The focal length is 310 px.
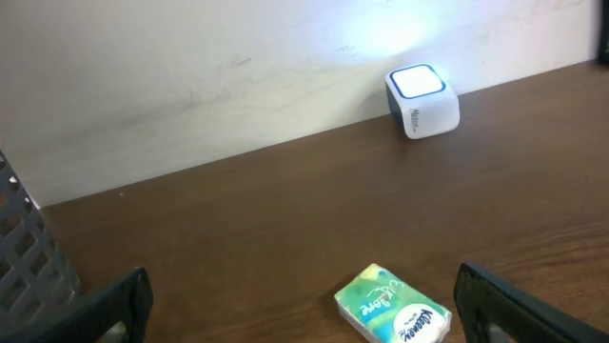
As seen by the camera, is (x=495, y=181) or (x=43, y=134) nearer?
(x=495, y=181)

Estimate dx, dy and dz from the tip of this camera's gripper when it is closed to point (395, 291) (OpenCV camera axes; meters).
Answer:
(0.074, 0.062, 0.153)

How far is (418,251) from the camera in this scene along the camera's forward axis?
31.5 cm

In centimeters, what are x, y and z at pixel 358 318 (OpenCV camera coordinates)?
(4.2, 11.3, 23.9)

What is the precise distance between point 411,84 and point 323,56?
168 mm

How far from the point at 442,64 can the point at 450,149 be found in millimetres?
223

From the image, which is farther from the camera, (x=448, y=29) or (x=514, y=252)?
(x=448, y=29)

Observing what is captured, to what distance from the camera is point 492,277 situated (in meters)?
0.080

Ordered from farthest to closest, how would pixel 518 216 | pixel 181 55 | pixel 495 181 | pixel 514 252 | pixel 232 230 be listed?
1. pixel 181 55
2. pixel 232 230
3. pixel 495 181
4. pixel 518 216
5. pixel 514 252

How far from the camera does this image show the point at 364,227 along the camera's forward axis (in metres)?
0.366

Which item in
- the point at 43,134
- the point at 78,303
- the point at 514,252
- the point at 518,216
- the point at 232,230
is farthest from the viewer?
the point at 43,134

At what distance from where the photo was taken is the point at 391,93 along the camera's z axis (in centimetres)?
53.9

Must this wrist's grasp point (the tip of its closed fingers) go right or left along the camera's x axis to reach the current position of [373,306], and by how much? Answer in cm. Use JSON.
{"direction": "right", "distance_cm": 5.5}

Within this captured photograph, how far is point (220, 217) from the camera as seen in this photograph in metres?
0.462

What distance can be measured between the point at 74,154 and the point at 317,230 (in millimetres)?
556

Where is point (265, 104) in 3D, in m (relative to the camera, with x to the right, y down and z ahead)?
(-0.078, -0.134, 0.607)

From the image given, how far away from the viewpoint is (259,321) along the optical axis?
0.291 m

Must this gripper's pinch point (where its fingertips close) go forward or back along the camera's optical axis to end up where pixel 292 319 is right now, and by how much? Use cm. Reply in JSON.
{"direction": "forward", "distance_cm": 18.8}

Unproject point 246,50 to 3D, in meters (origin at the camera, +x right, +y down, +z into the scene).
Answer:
(-0.104, -0.220, 0.558)

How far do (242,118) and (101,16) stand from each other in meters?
0.287

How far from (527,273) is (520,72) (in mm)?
512

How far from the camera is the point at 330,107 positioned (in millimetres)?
619

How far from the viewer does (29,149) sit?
615mm

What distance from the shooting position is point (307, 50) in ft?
1.851

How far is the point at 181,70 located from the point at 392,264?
493 mm

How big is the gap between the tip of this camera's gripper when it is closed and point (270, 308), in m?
0.229
